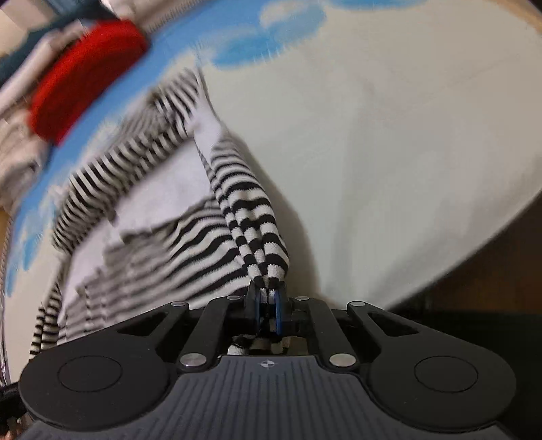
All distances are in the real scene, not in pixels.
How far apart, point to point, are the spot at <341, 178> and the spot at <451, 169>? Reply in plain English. It's about 10.8 cm.
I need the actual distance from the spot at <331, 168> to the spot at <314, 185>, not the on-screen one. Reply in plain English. I'd say 2.5 cm.
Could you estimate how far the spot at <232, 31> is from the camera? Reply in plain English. Around 46.8 cm.
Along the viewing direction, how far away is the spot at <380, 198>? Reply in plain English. Depth: 20.5 cm.
